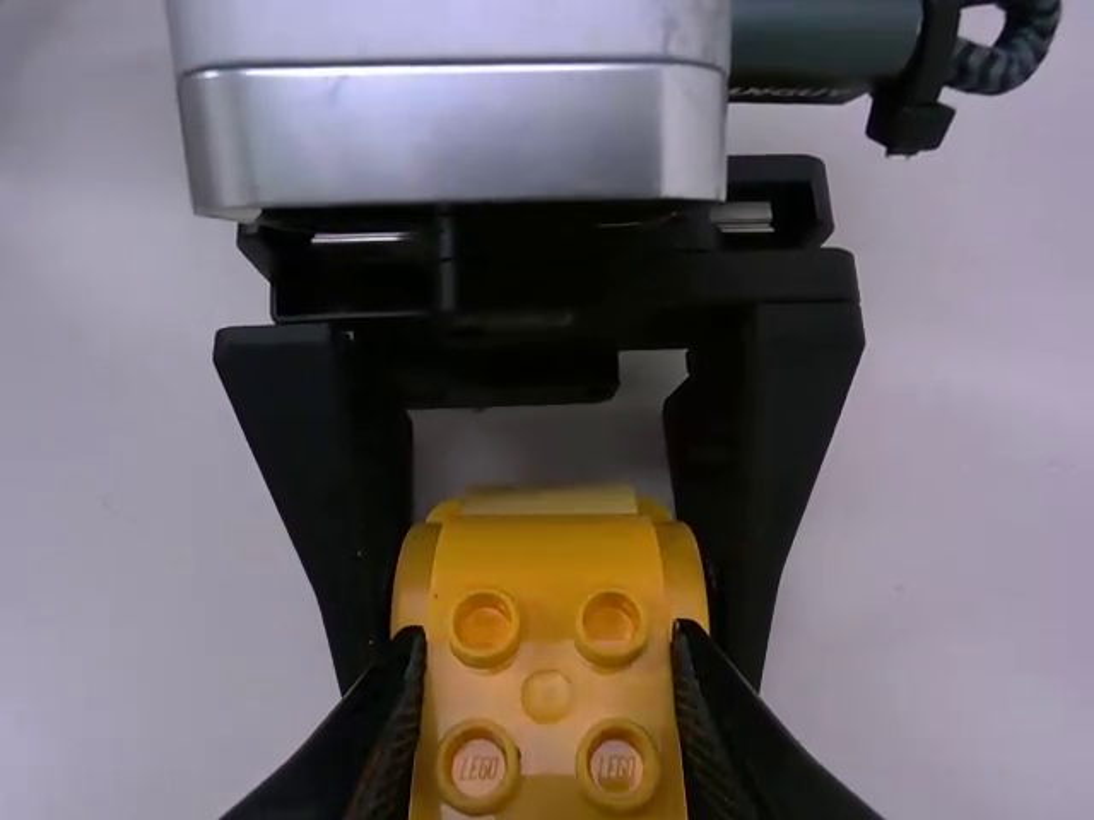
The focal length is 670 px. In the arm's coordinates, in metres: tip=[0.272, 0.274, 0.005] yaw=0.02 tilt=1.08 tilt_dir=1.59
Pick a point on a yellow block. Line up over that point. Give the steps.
Yellow block: pixel (544, 593)
Spot straight below the gripper: (554, 663)
Offset right in the image ≈ -0.001 m
Offset up in the image ≈ 0.008 m
Image right, in the arm's axes = (cos(yaw), sin(yaw)) = (cos(0.02), sin(0.02)) = (1.000, 0.020)
Image up, in the arm's axes = (-sin(yaw), cos(yaw)) = (-0.020, 1.000)
Move = offset right · image right + offset up · image up = -0.001 · (1.000, 0.020) + 0.008 · (-0.020, 1.000) = (-0.001, 0.008) m
New position = tip + move = (0.272, 0.274) + (-0.001, 0.008) = (0.271, 0.282) m
Distance to move = √((-0.001)² + 0.008²) = 0.008 m
Lined up before moving (within 0.02 m)? 0.008 < 0.02, so yes
